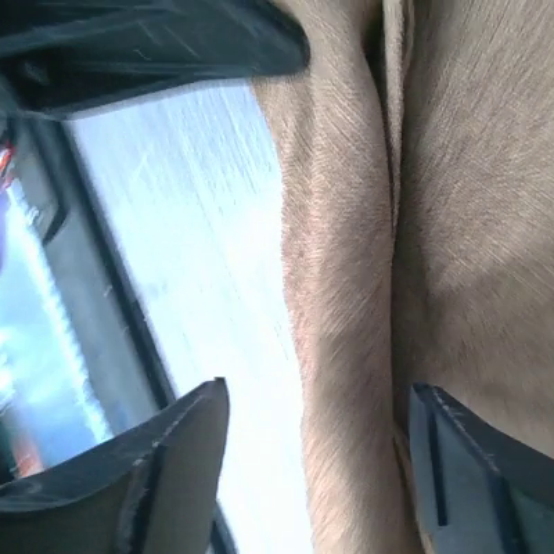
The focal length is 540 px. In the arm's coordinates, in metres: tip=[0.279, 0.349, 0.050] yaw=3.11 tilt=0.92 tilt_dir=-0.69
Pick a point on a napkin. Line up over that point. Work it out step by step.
Napkin: pixel (550, 207)
Where the gripper would land: (342, 386)
Error right in the image ≈ 0.042 m
Error up in the image ≈ 0.053 m
Image right, in the arm's axes = (cos(yaw), sin(yaw)) = (cos(3.11), sin(3.11)) = (-1.000, 0.032)
Image up, in the arm's axes = (-sin(yaw), cos(yaw)) = (-0.032, -1.000)
Move = error right × image right + error up × image up = 0.042 × (-1.000, 0.032) + 0.053 × (-0.032, -1.000) = (-0.044, -0.052) m
Goal = tip + move = (0.279, 0.349) + (-0.044, -0.052) = (0.235, 0.297) m
Distance to move = √((-0.044)² + (-0.052)²) = 0.068 m
Lined up before moving (within 0.02 m)? 0.068 ≥ 0.02, so no
